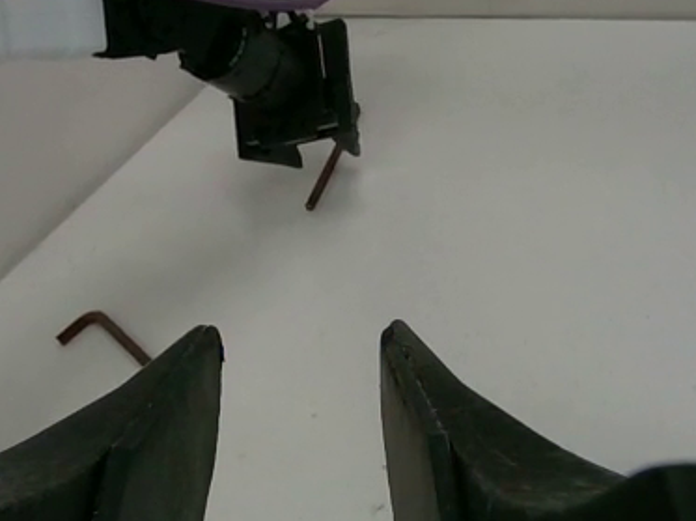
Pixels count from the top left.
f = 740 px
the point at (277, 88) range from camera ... 54.6 centimetres
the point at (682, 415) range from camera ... 41.3 centimetres
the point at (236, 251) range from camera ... 66.3 centimetres
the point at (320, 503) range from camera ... 45.6 centimetres
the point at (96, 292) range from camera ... 69.7 centimetres
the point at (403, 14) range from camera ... 86.0 centimetres
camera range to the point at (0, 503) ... 6.2 centimetres
